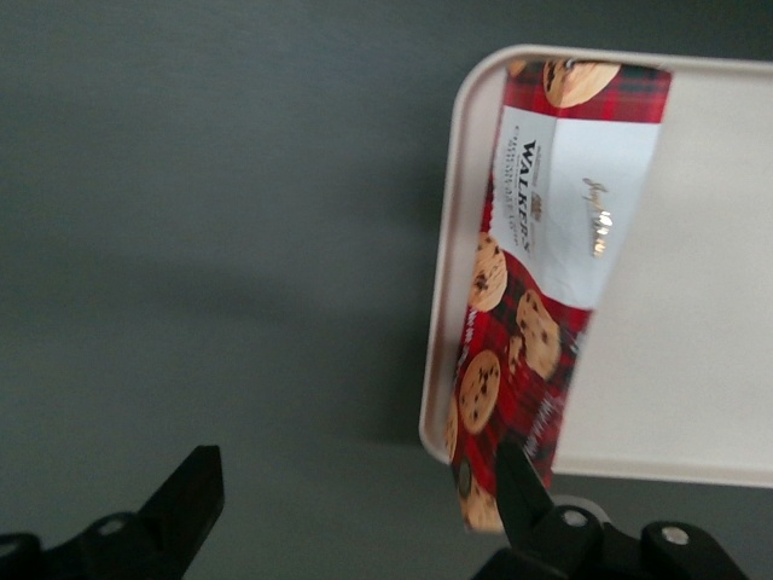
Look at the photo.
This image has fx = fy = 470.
Input: I'm aiming for the box at (x=532, y=290): left or right from here?
Output: Right.
Input: how much further does the gripper need to advance to be level with the box at (x=532, y=290)
In centimetres, please. A rough figure will do.
Output: ~6 cm.
Input: Which way, up or down in the wrist camera picture, should the jaws move so they point straight at the box at (x=532, y=290)?
Output: Up.
